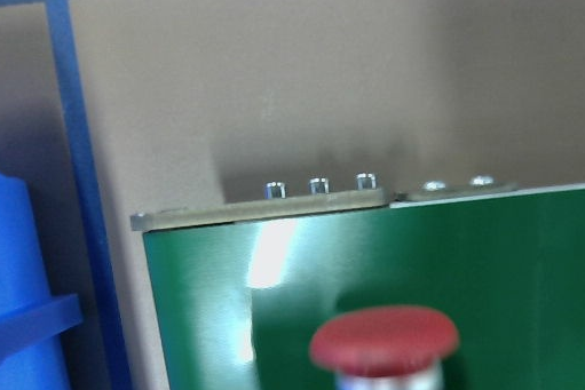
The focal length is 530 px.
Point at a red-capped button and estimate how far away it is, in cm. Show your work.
Location: (380, 341)
Endpoints: (310, 347), (458, 336)
Size in the image = √((458 - 310)² + (347 - 336)²) = 148 px
Actual size ≈ 4.7 cm
Distance from the camera = focal length · actual size / size in the image = 530 · 4.7 / 148 = 16.8 cm
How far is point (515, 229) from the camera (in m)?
0.16
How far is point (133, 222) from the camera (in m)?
0.16
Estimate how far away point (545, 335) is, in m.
0.17
